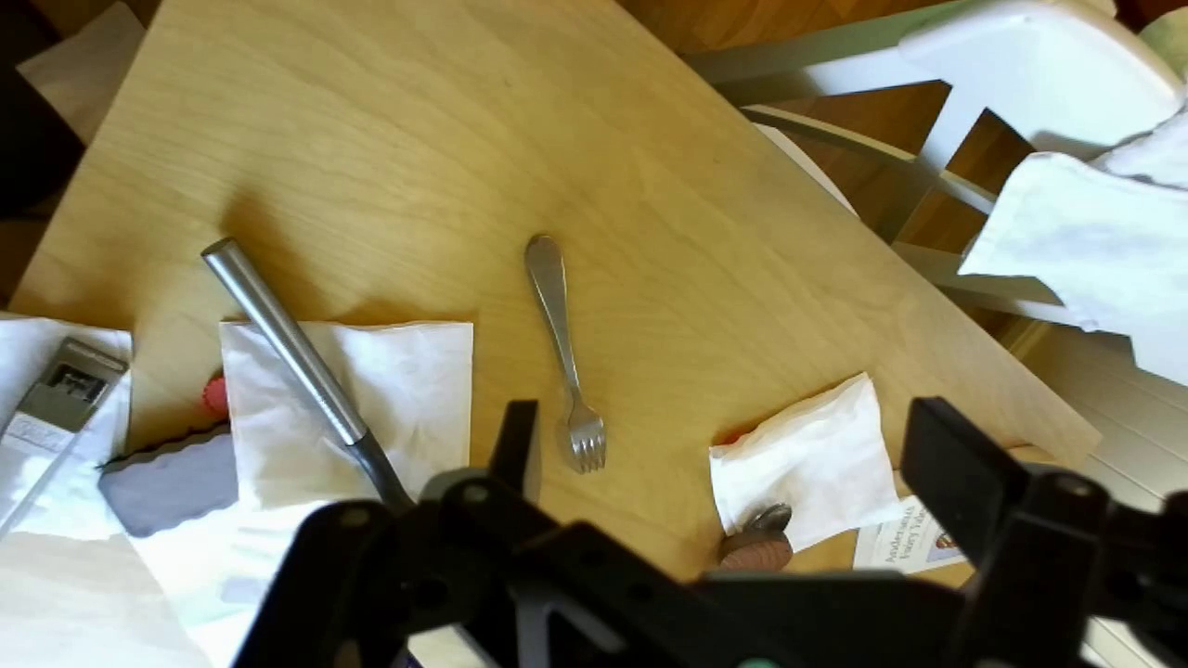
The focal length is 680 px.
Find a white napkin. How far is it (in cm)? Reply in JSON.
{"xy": [810, 462], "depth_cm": 62.1}
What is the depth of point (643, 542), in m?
0.621
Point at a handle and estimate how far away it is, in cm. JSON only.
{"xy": [542, 253], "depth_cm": 47.3}
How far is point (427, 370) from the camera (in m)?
0.491
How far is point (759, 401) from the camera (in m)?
0.589
